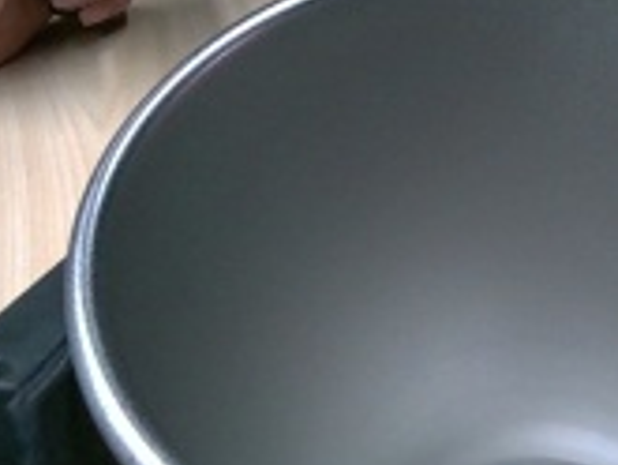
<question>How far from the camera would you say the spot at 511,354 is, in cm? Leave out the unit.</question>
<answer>11.7</answer>
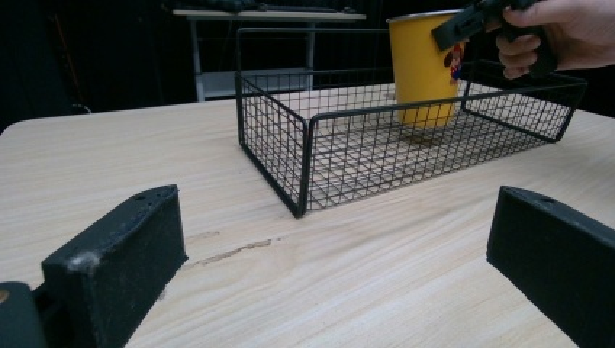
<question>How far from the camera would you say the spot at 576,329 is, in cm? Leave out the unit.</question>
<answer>6.2</answer>
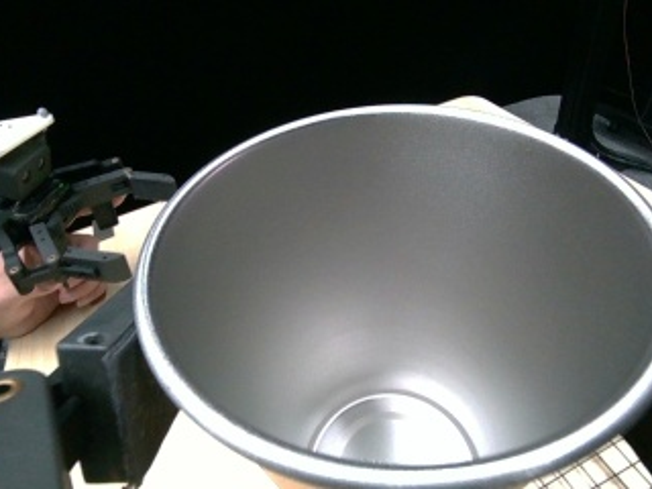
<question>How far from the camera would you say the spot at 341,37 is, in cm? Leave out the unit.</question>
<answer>100.9</answer>
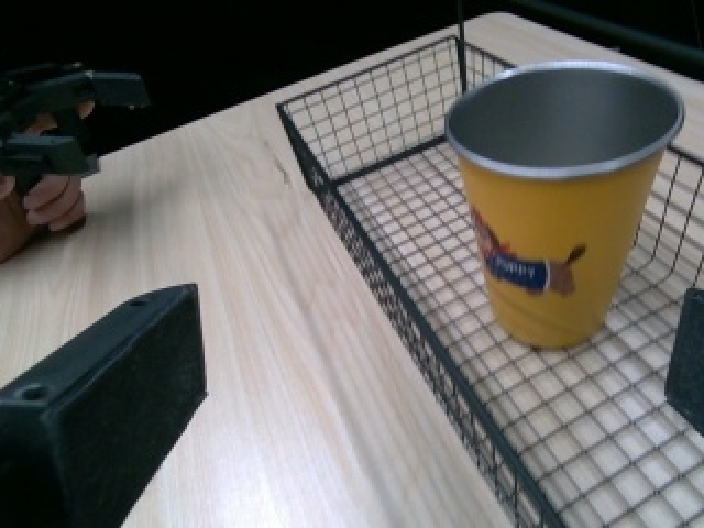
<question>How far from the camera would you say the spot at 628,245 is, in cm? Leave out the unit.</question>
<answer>18.5</answer>
